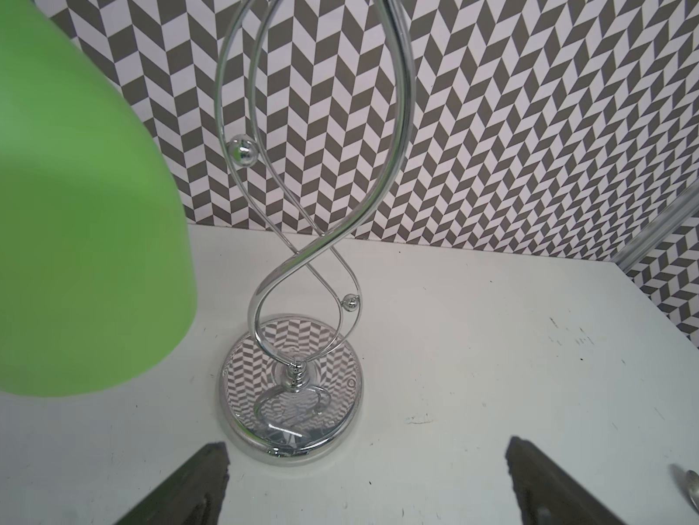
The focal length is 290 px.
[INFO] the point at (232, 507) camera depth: 0.229 metres
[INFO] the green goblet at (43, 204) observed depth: 0.073 metres
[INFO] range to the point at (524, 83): 0.416 metres
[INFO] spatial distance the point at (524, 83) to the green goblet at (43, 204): 0.513 metres
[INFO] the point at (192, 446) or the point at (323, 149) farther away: the point at (323, 149)
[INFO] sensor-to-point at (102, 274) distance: 0.090 metres
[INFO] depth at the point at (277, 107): 0.371 metres
